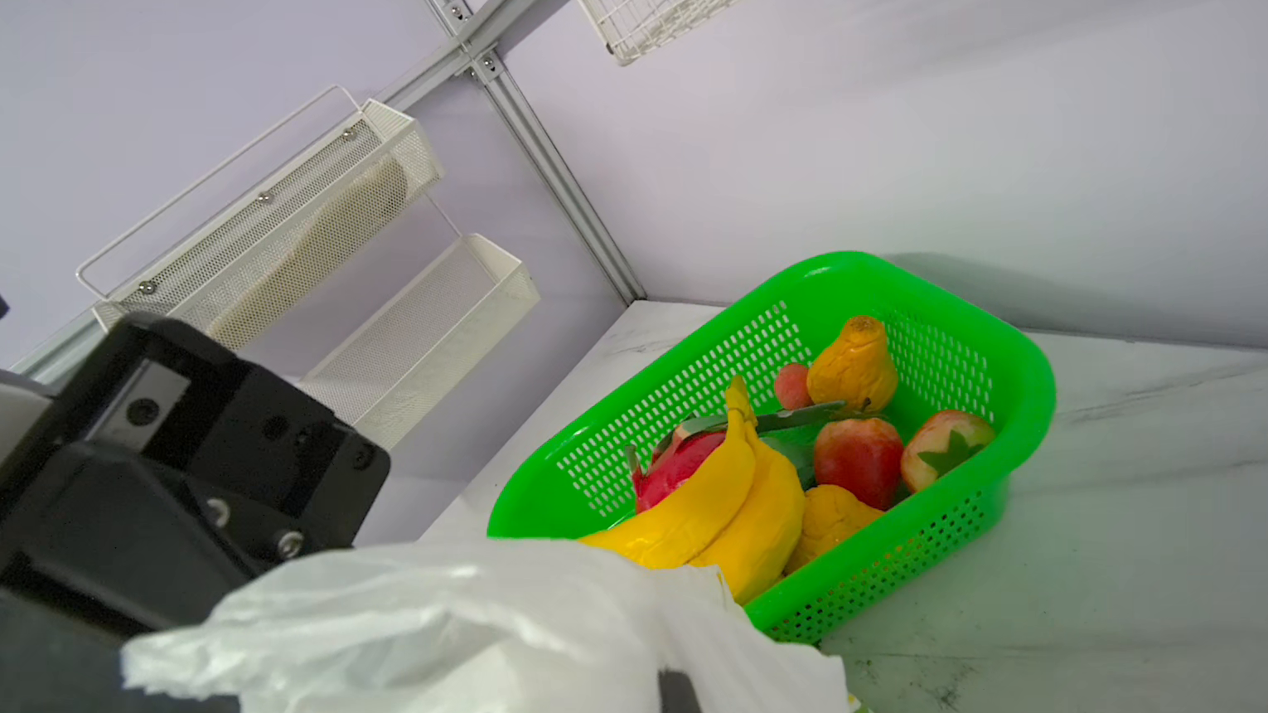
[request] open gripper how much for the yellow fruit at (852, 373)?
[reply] 0.054 metres
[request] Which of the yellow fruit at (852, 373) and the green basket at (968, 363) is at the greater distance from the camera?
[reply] The yellow fruit, I'd say.
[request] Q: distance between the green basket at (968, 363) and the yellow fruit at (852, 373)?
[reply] About 0.083 metres, straight-line.
